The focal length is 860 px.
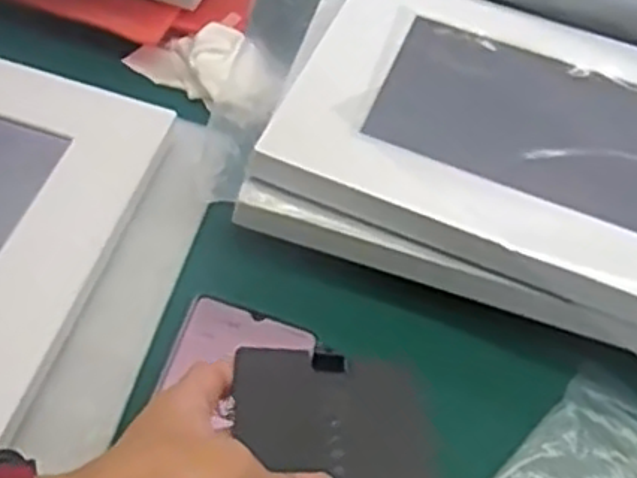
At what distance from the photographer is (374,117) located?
0.536 m

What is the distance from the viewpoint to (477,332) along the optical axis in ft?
1.660

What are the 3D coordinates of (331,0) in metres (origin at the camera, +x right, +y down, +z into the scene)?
(0.009, -0.181, 0.655)

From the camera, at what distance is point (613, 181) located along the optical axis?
0.552 meters

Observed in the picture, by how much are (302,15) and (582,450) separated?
1.135 ft

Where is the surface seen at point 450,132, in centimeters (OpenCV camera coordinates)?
(7.7, -6.6, 54.7)

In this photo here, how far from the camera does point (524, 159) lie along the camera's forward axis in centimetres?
54.9

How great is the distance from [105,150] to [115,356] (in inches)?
4.88

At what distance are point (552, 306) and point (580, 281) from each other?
21 millimetres

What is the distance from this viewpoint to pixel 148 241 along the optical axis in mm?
492

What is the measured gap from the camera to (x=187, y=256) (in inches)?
19.75

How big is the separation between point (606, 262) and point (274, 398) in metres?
0.210

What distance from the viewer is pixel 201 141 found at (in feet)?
1.732

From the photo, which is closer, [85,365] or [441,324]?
[85,365]

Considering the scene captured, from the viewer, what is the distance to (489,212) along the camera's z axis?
1.668ft

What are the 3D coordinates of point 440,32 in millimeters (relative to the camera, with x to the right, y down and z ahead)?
(82, -145, 618)

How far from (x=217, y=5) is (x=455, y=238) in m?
0.255

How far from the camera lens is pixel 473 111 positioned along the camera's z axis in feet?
1.855

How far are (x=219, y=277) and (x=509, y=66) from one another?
259 millimetres
